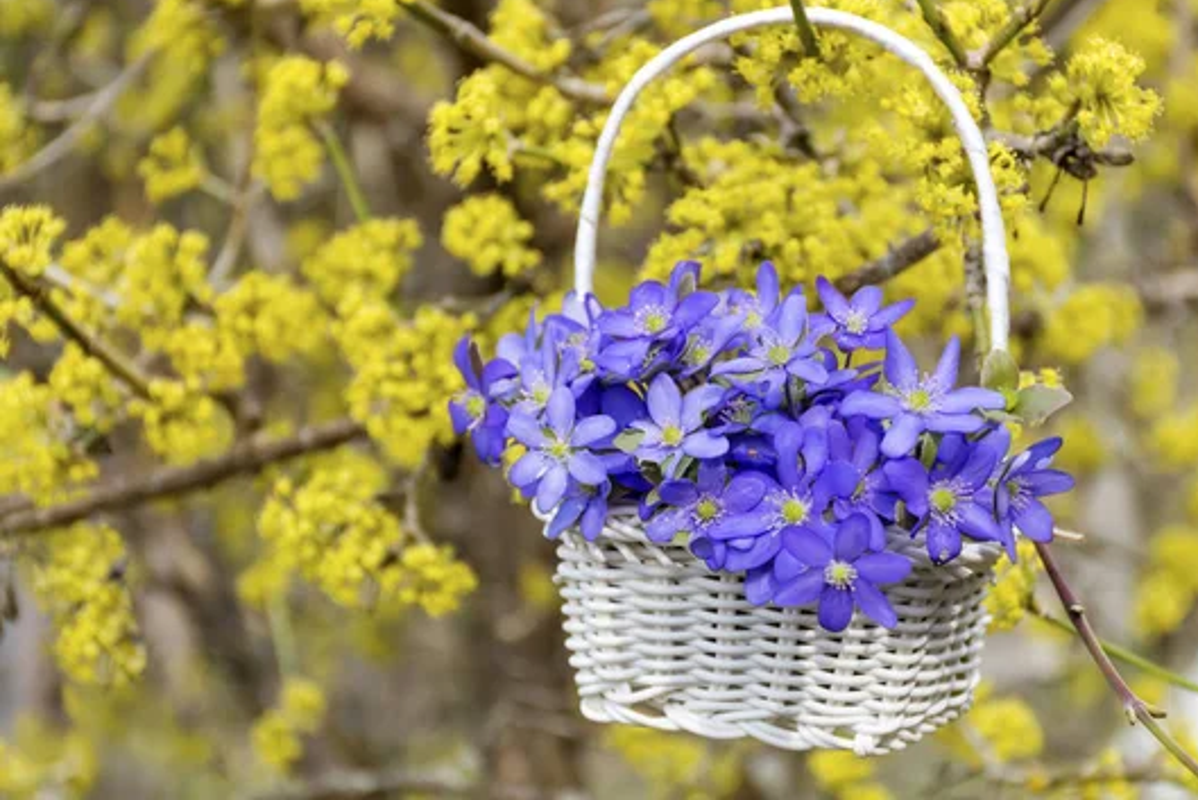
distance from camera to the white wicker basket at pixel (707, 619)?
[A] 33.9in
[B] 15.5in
B
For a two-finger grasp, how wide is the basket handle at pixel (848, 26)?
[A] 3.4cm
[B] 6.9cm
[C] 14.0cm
B
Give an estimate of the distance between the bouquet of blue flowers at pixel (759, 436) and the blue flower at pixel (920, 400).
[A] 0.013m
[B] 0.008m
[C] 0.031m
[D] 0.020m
C
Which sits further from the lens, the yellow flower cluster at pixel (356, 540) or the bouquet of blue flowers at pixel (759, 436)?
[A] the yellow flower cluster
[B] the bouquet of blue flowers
A
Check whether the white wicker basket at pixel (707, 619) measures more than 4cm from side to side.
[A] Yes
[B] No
A
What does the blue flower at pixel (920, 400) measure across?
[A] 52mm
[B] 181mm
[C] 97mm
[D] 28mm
D
